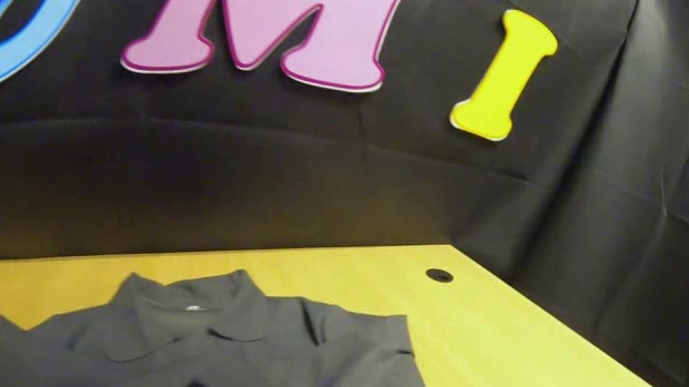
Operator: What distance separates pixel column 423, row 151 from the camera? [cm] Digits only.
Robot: 60.2
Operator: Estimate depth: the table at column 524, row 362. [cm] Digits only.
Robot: 38.0
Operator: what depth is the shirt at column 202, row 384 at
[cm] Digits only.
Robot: 29.8
